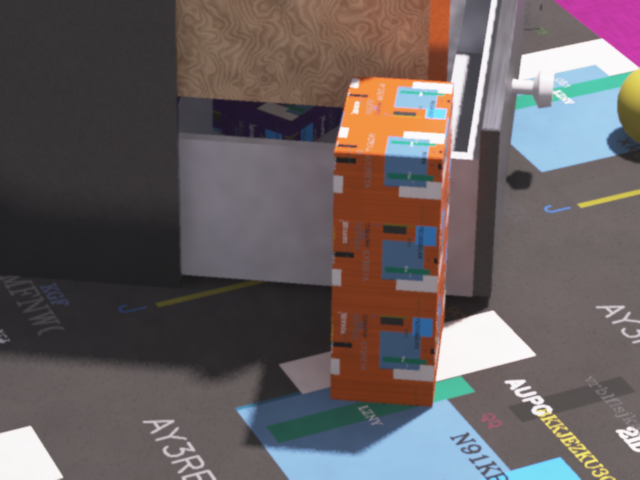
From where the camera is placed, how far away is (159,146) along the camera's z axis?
5.151ft

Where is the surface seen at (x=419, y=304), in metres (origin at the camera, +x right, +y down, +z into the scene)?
(0.059, 0.038, 1.472)

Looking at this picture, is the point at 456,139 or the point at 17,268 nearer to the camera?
the point at 17,268

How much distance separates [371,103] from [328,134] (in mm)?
315

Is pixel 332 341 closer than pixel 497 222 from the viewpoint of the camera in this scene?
Yes

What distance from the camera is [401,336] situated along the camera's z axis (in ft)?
4.87

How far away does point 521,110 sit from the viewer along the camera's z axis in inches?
72.54

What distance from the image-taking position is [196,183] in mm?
1592

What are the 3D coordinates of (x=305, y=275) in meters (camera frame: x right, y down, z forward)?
(-0.009, 0.023, 1.617)

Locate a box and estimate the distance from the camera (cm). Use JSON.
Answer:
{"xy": [390, 240], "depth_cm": 145.2}

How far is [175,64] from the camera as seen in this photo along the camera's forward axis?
1.54 meters

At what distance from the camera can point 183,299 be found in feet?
5.29

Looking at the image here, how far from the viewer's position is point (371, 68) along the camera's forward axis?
153.4 cm

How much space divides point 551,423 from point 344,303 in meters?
0.15

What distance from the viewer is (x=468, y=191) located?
1569 millimetres

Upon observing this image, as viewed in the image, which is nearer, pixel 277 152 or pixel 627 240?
pixel 277 152

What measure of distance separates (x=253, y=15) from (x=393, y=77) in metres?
0.10

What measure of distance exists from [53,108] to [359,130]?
22.6 centimetres
